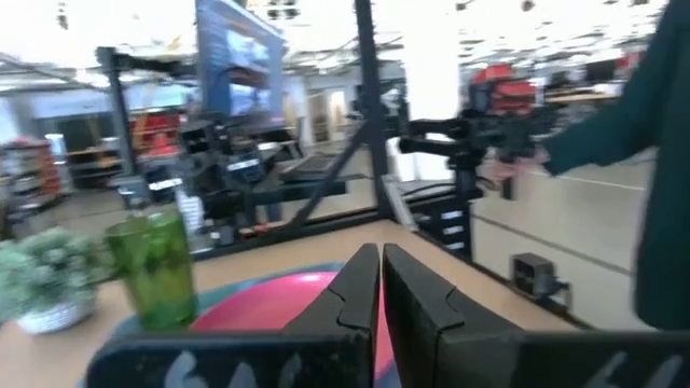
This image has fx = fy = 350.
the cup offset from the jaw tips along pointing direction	26.0 cm.
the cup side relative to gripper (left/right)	Left.
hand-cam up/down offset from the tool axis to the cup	16.8 cm down.
